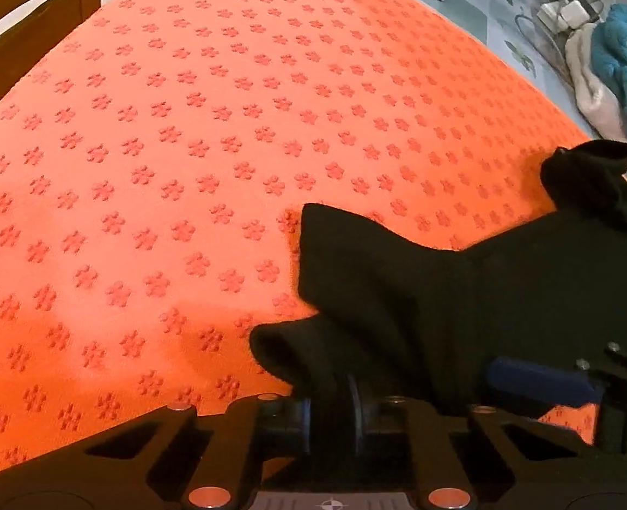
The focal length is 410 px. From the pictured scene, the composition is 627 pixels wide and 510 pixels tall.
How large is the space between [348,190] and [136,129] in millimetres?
124

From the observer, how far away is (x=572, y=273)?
0.864ft

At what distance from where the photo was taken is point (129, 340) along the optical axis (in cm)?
15.9

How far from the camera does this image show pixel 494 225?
27.7 centimetres

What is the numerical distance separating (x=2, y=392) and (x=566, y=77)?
70.5 centimetres

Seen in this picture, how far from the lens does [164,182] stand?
0.191 meters

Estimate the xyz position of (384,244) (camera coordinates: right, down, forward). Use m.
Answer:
(0.037, -0.006, 0.210)

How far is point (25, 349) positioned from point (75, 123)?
0.383 ft

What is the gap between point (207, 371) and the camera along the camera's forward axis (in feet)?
0.550

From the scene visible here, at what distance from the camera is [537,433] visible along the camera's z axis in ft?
0.255

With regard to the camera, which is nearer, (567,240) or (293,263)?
(293,263)

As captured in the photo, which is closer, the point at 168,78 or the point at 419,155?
the point at 168,78

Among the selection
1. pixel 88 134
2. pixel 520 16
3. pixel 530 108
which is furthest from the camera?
pixel 520 16

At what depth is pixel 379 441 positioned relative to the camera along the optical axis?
0.306ft

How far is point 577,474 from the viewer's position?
5.6 centimetres

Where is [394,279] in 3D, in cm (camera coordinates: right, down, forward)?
(4.0, 1.2, 20.1)

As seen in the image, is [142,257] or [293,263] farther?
[293,263]

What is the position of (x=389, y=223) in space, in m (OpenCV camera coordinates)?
(0.045, -0.018, 0.237)

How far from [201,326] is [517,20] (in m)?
0.626

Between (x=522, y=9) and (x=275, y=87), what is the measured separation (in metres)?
0.583

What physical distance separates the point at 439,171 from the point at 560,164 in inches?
5.36

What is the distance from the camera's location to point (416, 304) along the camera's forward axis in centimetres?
19.9

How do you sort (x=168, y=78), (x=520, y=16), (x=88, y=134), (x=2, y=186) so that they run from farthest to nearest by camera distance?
(x=520, y=16) > (x=168, y=78) > (x=88, y=134) > (x=2, y=186)
